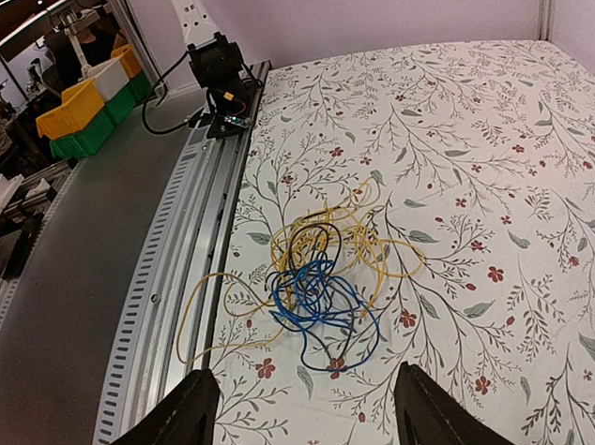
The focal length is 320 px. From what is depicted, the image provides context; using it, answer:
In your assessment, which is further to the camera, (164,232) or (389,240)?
(164,232)

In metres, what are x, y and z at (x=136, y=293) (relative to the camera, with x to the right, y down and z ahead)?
(-0.197, 0.088, 0.353)

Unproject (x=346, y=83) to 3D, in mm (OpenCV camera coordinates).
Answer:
(90, -253, 543)

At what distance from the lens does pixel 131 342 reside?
12.19 inches

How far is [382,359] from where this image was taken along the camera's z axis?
0.242m

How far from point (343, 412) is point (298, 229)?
0.197m

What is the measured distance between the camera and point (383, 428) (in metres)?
0.205

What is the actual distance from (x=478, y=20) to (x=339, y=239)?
685 millimetres

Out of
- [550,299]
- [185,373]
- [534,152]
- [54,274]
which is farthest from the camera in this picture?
[54,274]

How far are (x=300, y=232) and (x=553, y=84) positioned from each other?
531mm

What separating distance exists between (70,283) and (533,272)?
1.942 ft

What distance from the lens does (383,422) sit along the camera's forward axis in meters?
0.208

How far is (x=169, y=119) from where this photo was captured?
2.116 ft

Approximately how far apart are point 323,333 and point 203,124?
1.546ft

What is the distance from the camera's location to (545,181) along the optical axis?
0.300 meters

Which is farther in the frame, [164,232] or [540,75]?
[540,75]

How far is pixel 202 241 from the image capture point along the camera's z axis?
0.380 meters

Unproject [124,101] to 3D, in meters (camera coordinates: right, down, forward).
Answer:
(-0.467, -0.325, 0.735)

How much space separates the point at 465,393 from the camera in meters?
0.203

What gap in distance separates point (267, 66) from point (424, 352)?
2.256ft

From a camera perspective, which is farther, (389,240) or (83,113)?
(83,113)

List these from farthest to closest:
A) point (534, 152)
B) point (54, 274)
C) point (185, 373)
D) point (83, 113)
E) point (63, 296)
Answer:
1. point (83, 113)
2. point (54, 274)
3. point (63, 296)
4. point (534, 152)
5. point (185, 373)

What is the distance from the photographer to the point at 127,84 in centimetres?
73.2
